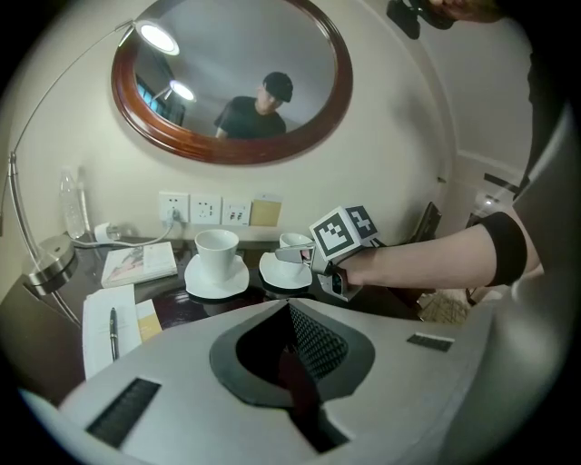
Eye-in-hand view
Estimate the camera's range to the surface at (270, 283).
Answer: 30.0 cm
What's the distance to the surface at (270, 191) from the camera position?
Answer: 44.1 cm
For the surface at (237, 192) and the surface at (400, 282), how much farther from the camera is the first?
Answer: 23.9 cm
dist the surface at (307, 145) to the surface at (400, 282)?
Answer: 43.7 cm
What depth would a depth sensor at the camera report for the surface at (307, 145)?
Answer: 39.9 cm
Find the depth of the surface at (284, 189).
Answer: 45.9 cm
